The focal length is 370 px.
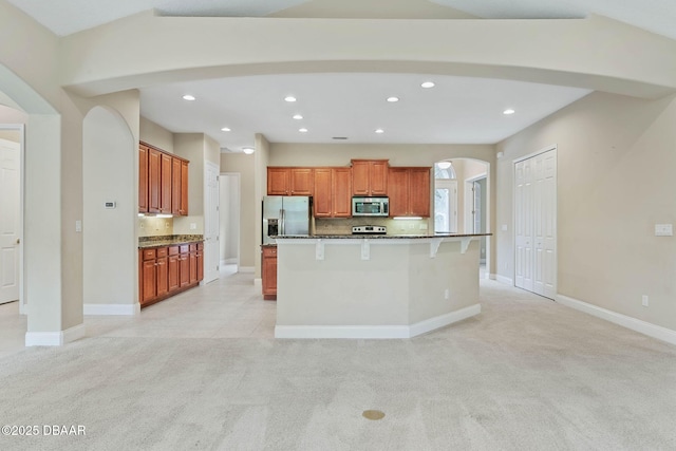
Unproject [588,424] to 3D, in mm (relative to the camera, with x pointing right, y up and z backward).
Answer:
(1501, -1188, -2232)

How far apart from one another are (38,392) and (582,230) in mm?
6149

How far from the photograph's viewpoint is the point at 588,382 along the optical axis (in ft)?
9.21

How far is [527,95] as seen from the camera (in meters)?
5.04

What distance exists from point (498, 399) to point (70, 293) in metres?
4.05

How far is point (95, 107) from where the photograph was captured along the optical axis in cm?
434

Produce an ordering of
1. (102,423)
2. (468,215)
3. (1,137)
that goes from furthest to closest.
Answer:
(468,215), (1,137), (102,423)

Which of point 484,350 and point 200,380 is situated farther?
point 484,350

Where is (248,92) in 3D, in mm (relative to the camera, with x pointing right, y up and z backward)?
(-1172, 1747, -4898)

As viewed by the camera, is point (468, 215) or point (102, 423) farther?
point (468, 215)

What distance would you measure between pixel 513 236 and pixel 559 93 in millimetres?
2973

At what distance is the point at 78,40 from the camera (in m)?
3.62

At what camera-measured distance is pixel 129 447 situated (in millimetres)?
2002

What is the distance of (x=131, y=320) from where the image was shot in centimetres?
468

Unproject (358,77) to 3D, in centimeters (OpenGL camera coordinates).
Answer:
(24, 174, -439)

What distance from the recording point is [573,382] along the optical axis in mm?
2809

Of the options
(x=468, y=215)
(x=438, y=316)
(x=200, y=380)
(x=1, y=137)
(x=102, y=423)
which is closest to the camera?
(x=102, y=423)

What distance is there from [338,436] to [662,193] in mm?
4111

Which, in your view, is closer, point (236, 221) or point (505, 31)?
point (505, 31)

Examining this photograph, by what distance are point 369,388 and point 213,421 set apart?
1.08 m

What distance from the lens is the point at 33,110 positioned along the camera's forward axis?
3.54 meters

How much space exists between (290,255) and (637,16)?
12.8 feet

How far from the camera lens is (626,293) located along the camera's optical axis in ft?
14.3
